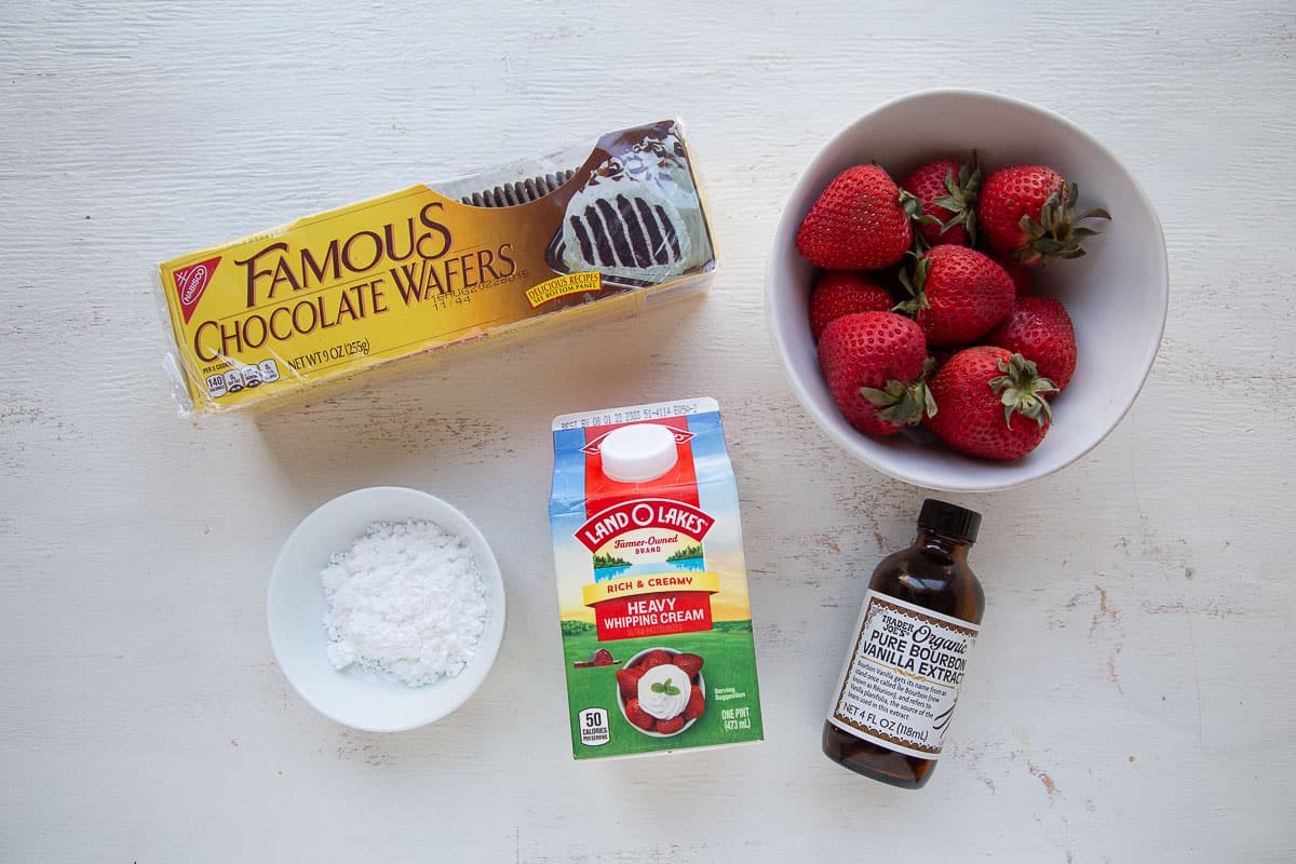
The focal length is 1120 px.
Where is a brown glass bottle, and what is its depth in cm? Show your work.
Position in the image: (921, 590)
Edges: (864, 773), (955, 507)
Size in pixels = √((955 - 864)² + (773 - 507)²) = 281 px
Physical size ≈ 11.3 cm
Distance = focal length × physical size / size in pixels = 1120 × 11.3 / 281 = 45.0 cm
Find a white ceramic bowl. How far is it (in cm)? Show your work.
Position in the image: (1081, 285)
Edges: (824, 149), (1135, 390)
Size in pixels = √((1135 - 824)² + (390 - 149)²) = 393 px
Physical size ≈ 14.3 cm
Distance = focal length × physical size / size in pixels = 1120 × 14.3 / 393 = 40.8 cm
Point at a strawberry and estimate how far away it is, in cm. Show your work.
Position in the image: (1033, 214)
Edges: (981, 194), (1091, 234)
Size in pixels = √((1091 - 981)² + (234 - 194)²) = 117 px
Physical size ≈ 4.2 cm
Distance = focal length × physical size / size in pixels = 1120 × 4.2 / 117 = 40.2 cm
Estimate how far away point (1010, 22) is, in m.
0.479
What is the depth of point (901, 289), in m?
0.420
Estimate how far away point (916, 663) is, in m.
0.430
